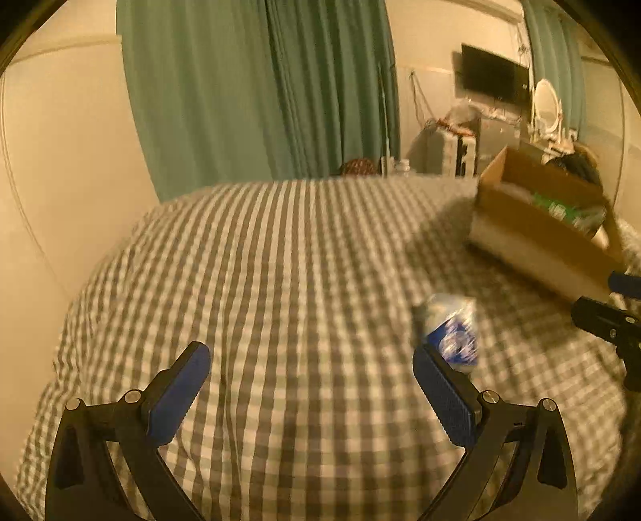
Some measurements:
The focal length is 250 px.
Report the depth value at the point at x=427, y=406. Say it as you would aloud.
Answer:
fifteen centimetres
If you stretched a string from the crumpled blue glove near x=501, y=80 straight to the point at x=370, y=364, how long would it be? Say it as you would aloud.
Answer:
not in view
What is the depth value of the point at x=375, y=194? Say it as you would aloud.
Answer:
thirty-seven centimetres
